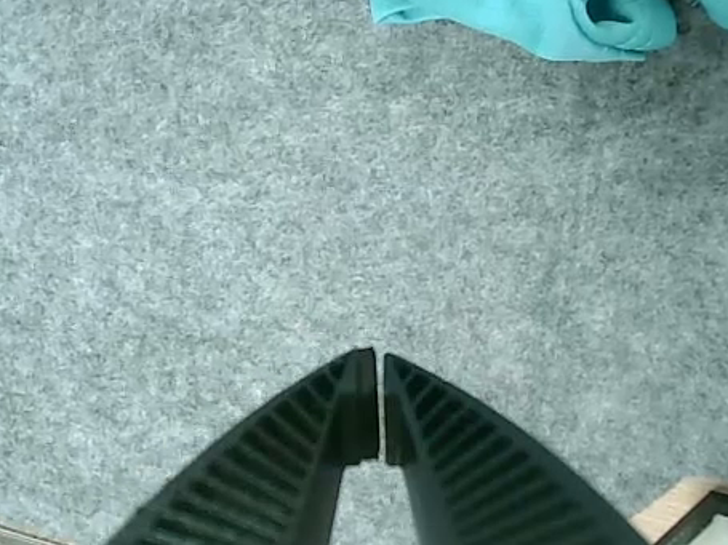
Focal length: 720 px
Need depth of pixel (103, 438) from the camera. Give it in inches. 11.6 in
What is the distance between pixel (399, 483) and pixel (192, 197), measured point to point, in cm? 12.7 cm
